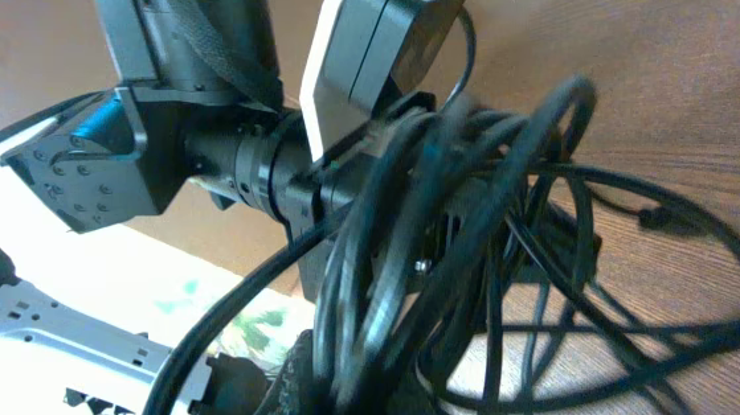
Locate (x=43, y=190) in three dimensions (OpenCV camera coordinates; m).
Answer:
(-0.169, -0.008, 0.215)

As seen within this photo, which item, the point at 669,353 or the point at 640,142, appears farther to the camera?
the point at 640,142

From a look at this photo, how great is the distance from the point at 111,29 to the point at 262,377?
37.3 cm

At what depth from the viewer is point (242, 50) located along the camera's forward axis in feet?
0.608

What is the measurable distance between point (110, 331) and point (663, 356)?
1.390 feet

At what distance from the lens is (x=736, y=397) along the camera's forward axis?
0.630 feet

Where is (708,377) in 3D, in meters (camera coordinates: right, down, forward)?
(0.157, 0.079, 0.204)

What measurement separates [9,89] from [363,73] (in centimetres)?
91.0

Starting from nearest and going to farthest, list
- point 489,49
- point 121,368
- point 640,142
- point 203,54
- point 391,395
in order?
point 391,395
point 203,54
point 640,142
point 121,368
point 489,49

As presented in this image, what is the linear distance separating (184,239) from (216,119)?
2.462ft

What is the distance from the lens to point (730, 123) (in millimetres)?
248

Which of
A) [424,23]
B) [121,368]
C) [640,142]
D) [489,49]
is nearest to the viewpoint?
[424,23]

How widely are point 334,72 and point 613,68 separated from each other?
30.2cm

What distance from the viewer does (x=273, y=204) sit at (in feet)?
0.647

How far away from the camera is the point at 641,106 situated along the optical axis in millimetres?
311

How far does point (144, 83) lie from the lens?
194 mm

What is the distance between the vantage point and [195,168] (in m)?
0.223

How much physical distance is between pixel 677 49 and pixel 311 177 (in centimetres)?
29.7

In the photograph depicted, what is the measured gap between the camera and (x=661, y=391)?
0.717ft

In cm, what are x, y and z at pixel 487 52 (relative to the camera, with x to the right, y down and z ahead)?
(16.4, -21.7, 59.8)

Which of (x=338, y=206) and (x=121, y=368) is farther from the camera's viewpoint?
(x=121, y=368)

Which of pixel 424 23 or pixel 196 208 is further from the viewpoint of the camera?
pixel 196 208

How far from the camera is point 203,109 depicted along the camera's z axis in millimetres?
217
